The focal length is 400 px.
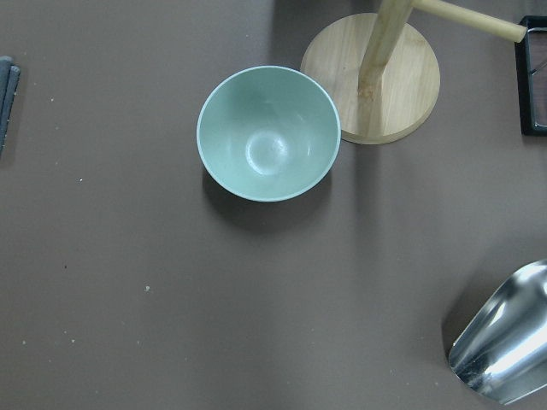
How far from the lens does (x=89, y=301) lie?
40.0 centimetres

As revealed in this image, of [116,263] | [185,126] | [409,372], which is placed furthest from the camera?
[185,126]

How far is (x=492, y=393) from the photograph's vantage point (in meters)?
0.366

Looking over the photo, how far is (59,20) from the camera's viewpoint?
463 mm

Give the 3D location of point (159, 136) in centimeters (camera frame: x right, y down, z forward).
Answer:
(-12.6, -7.4, 43.1)

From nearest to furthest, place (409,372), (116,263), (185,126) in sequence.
1. (409,372)
2. (116,263)
3. (185,126)

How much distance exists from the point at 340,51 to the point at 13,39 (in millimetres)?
380

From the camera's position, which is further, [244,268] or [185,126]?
[185,126]

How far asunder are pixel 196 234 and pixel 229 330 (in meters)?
0.102

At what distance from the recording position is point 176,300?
0.397 meters

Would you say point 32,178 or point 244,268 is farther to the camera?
point 32,178

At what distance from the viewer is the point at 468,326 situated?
0.370m

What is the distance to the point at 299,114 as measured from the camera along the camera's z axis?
0.407 m

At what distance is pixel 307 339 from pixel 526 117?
32.5cm

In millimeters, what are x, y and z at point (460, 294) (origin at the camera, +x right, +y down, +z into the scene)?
(183, 89, 390)

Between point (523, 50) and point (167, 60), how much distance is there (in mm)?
392

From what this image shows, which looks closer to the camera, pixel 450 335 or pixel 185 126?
pixel 450 335

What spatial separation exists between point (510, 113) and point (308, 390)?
35.7cm

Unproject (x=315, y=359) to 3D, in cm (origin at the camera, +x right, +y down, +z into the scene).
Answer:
(4.0, 15.1, 38.2)

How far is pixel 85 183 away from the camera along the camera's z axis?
1.390ft

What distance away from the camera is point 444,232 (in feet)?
1.318

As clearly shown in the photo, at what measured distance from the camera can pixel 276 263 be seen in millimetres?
401

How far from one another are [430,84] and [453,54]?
2.09 inches
